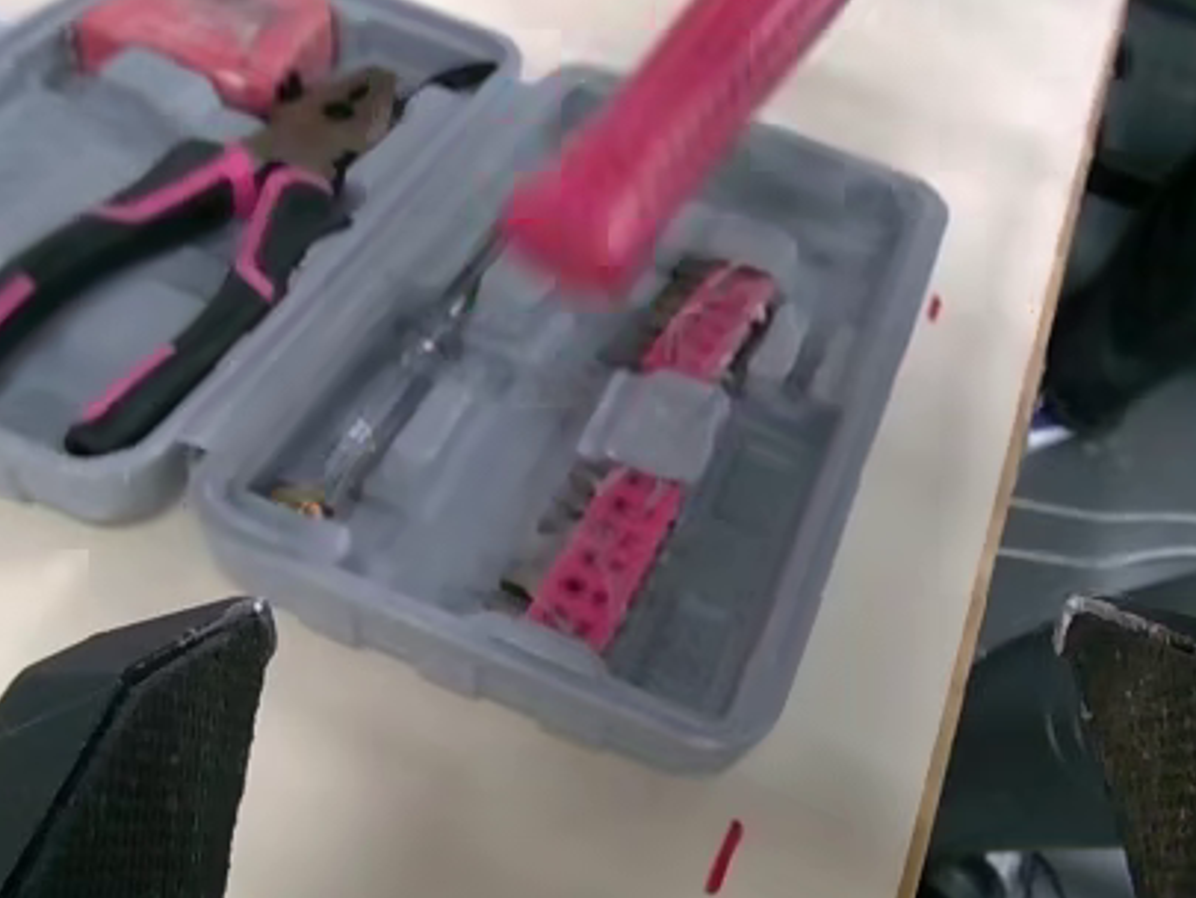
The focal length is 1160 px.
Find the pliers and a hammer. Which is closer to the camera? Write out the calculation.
Pliers: pixel (72, 267), depth ≈ 26.3 cm
Hammer: pixel (695, 63), depth ≈ 19.4 cm
Compare the depths: 19.4 < 26.3
Closer: hammer
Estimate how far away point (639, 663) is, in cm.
23.1
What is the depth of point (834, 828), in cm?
22.5
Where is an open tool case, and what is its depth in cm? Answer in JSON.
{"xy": [828, 285], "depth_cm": 30.8}
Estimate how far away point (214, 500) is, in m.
0.222
